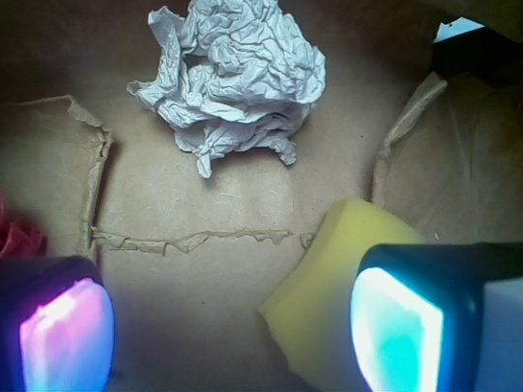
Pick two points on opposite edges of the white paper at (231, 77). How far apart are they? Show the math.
Physical span ~ 6.6 cm
Edges: (179, 15), (296, 153)
Apparent span = sqrt((296 - 179)**2 + (153 - 15)**2) = 181 px
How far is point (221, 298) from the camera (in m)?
0.116
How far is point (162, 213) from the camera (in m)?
0.123
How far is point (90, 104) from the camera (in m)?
0.132
